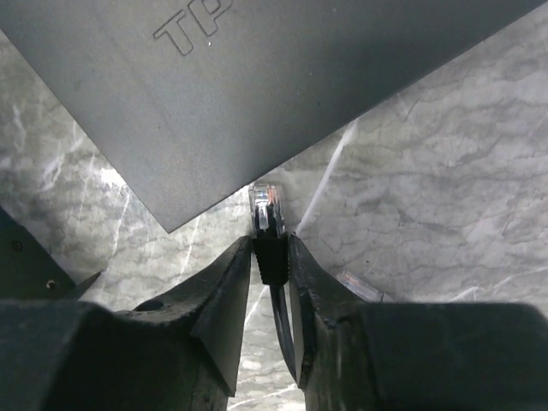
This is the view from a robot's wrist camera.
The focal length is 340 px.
is the spot at pixel column 53, row 278 more distant from the lens than the switch seen at column 258, row 77
Yes
Given the spot at pixel column 70, row 225 and the spot at pixel column 68, row 107, return the one closer to the camera.
Pretty sure it's the spot at pixel column 68, row 107.
Find the distance between the plug seen at column 267, row 224 and the camera. [cm]
It's roughly 13.9 cm from the lens.
Compute the depth of the spot at pixel column 286, row 207 in camera coordinates. [cm]
14.4 cm, roughly.
Can you tell how far the spot at pixel column 494, row 161 is from the camera (cm)?
About 12.9 cm from the camera.
